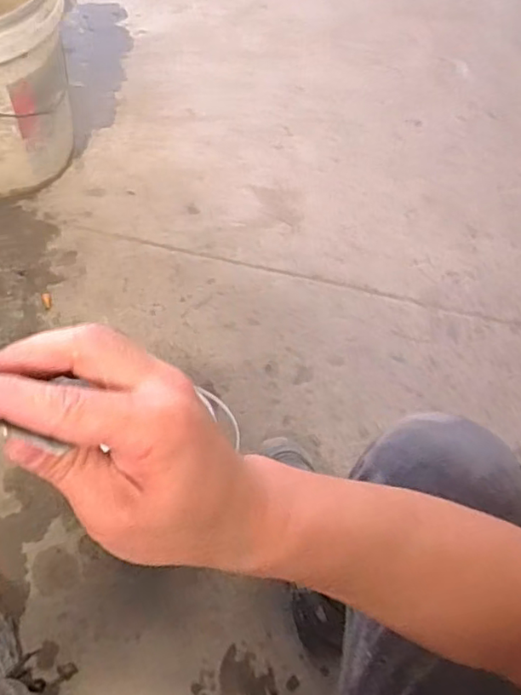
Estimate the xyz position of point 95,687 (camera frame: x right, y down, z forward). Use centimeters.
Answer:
(-20.4, 41.0, 74.0)

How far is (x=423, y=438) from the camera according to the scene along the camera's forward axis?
41.4 centimetres

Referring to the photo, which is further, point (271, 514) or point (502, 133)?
point (502, 133)

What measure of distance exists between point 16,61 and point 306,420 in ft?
2.307

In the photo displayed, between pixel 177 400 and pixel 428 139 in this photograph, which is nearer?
pixel 177 400

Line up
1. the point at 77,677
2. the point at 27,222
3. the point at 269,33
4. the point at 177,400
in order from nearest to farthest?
the point at 177,400 → the point at 77,677 → the point at 27,222 → the point at 269,33

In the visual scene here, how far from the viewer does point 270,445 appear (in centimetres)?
84.1

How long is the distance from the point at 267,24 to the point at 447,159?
1.742 ft

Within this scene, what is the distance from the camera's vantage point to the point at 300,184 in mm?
1122

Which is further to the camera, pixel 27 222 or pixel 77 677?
pixel 27 222

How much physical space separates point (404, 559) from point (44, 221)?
0.901 meters

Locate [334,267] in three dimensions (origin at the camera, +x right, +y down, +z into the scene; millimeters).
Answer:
(135, -149, 1040)

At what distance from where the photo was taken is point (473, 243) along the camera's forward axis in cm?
110.7

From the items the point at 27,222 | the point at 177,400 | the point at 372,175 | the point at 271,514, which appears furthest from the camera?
the point at 372,175

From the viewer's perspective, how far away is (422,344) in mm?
986

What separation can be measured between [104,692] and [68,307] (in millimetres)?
530

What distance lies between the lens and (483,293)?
1056 millimetres

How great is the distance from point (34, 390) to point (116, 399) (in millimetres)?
31

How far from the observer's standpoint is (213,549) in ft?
0.811

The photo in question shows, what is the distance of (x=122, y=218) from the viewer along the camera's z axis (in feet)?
3.337

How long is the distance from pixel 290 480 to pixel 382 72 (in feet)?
4.204

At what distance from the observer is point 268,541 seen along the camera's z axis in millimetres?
264

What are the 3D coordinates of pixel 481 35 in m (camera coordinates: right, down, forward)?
(0.521, -0.737, 1.289)
